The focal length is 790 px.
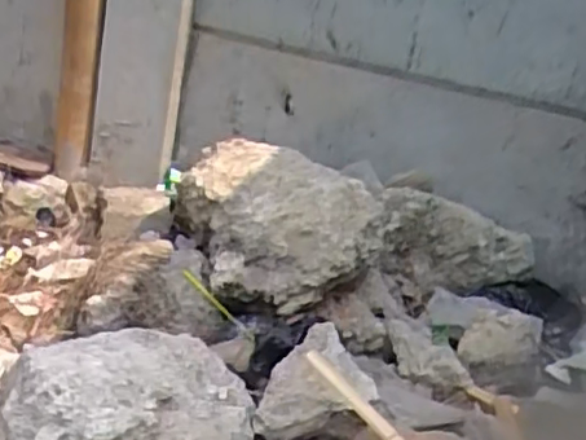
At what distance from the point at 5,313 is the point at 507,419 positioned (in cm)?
81.4

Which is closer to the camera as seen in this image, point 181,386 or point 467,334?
point 181,386

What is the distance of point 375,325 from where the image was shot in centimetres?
134.8

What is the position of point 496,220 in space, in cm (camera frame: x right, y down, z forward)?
(41.8, 0.1, 163.7)

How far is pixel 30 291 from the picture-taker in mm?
1368

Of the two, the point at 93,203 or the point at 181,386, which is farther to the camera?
the point at 93,203

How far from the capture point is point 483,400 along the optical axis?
1.221 m

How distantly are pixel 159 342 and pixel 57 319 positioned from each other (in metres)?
0.274

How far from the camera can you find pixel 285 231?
50.45 inches

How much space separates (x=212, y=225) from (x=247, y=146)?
0.562 feet

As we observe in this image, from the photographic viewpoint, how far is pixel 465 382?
4.094ft

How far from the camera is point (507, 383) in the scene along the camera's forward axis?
137.4 cm

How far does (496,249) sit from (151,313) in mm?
717

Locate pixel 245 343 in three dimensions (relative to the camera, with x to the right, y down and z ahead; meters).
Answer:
(-0.074, 0.190, 1.217)

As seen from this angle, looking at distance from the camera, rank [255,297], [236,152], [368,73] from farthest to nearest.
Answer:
[368,73]
[236,152]
[255,297]

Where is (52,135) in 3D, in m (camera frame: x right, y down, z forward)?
(-0.544, -0.191, 1.773)

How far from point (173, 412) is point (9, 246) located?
0.651 meters

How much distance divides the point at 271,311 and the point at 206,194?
246 mm

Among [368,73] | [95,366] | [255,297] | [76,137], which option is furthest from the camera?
[76,137]

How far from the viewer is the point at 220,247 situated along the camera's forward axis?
1290mm

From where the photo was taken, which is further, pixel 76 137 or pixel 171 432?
pixel 76 137

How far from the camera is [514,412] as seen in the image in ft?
4.057

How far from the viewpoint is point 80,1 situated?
141.2cm
